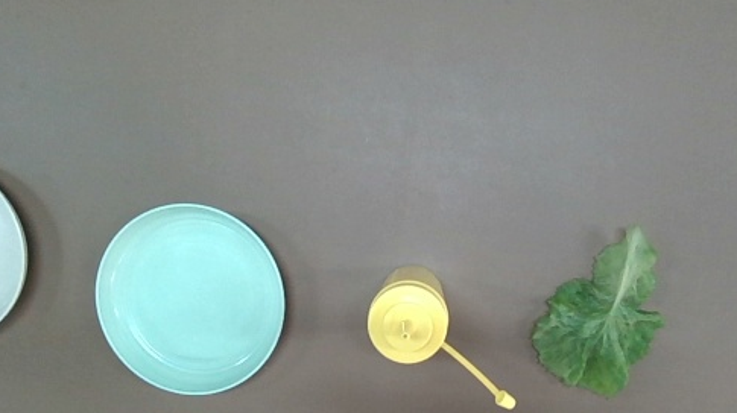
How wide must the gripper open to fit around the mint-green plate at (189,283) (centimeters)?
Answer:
Something like 19.7 cm.
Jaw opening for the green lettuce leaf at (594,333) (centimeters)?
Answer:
My estimate is 10.4 cm.
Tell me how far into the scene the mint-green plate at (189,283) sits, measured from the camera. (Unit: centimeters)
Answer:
61.6 cm, roughly.
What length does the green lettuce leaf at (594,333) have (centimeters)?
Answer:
Around 16.2 cm, longest side.
